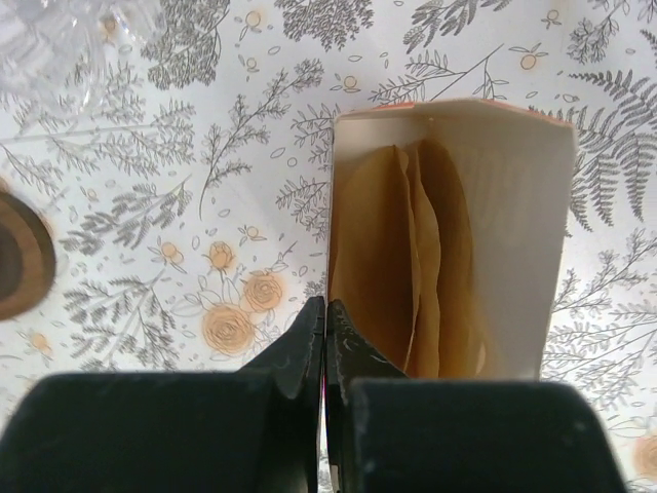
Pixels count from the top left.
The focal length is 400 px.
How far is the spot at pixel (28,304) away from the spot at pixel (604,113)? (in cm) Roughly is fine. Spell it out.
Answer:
Forty-two centimetres
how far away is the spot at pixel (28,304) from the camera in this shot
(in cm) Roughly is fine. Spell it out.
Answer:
Thirty centimetres
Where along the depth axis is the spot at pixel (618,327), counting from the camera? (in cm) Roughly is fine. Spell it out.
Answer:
Twenty-seven centimetres
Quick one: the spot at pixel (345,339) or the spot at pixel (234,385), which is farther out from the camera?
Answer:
The spot at pixel (345,339)
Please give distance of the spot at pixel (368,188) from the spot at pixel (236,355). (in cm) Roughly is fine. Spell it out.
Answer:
Twenty centimetres
